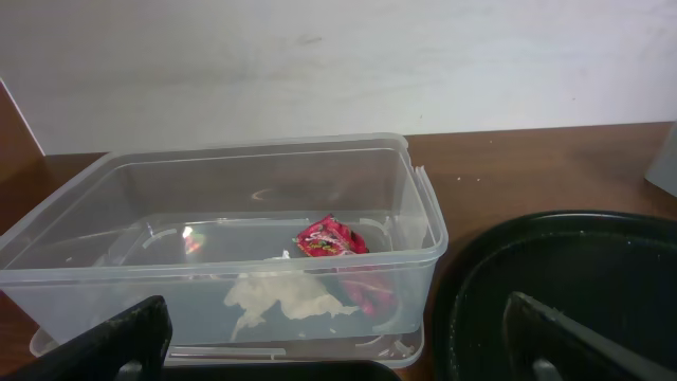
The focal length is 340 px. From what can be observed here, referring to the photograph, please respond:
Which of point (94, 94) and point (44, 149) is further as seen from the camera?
point (44, 149)

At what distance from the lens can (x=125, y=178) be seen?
1.230 ft

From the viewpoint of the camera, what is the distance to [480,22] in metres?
0.529

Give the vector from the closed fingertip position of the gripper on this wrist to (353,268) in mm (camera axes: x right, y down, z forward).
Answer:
(10, 14, 120)

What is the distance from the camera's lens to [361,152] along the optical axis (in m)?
0.365

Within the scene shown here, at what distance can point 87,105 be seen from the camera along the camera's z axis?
1.932 ft

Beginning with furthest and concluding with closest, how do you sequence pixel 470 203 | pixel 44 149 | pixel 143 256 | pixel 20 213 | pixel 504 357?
pixel 44 149
pixel 20 213
pixel 470 203
pixel 143 256
pixel 504 357

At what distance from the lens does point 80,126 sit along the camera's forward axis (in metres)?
0.609

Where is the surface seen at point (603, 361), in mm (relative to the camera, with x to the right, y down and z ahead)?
(47, 30, 61)

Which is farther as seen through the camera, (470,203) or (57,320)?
(470,203)

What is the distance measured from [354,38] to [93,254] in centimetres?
45.4

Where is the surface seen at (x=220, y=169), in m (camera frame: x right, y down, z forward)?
(-0.131, -0.024, 0.381)

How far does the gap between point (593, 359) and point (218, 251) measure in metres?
0.365

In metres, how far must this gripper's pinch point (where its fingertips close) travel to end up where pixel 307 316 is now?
0.180

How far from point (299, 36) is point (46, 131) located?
49.1 centimetres

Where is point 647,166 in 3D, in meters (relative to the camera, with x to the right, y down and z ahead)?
(0.446, -0.036, 0.490)

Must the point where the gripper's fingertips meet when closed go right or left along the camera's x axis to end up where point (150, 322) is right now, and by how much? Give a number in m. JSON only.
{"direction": "left", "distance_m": 0.046}

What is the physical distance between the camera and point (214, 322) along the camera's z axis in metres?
0.260

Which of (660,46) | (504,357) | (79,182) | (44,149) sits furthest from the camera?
(44,149)

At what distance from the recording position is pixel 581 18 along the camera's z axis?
20.73 inches

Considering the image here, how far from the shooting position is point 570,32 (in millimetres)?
536

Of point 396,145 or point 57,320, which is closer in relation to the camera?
point 57,320

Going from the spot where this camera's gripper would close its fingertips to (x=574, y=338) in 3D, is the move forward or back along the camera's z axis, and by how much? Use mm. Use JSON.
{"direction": "back", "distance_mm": 27}

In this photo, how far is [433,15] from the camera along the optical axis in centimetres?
52.3

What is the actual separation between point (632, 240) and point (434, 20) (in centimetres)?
39.2

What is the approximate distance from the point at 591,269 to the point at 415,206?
194 millimetres

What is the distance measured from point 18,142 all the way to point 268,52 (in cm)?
46.7
